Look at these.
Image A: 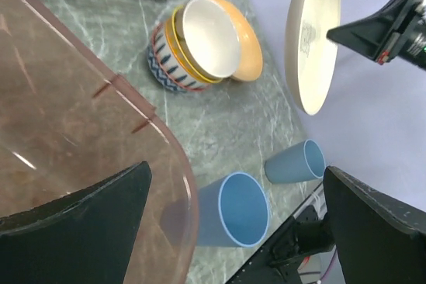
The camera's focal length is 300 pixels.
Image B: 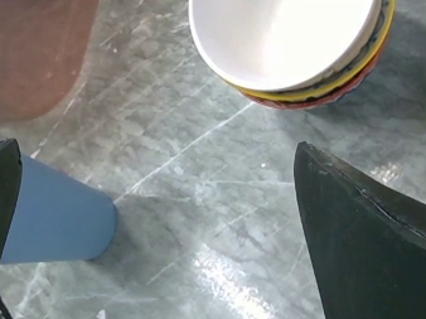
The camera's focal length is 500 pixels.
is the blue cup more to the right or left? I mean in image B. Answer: Left.
